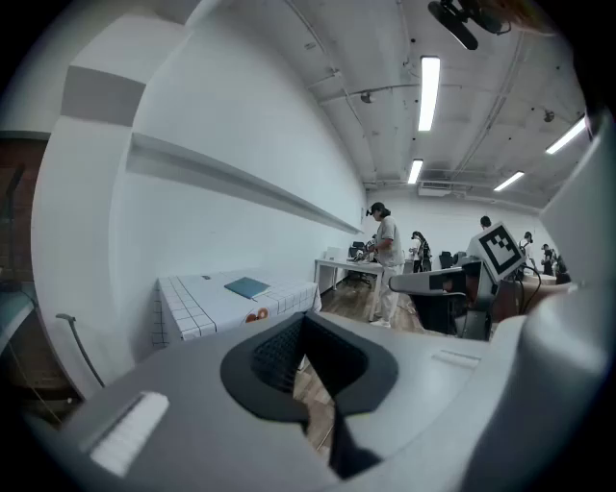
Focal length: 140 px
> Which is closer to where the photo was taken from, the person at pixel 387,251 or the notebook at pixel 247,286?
the notebook
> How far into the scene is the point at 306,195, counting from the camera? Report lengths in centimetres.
155 cm
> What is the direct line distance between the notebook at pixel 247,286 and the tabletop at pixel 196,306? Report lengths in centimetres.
28 cm
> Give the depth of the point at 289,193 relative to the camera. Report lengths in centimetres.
135 cm
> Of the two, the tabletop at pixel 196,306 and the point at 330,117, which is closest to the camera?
the tabletop at pixel 196,306
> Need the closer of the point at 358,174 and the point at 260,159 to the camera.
the point at 260,159
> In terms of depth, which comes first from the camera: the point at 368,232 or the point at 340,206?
the point at 340,206
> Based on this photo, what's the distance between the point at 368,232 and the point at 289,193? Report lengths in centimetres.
416 cm
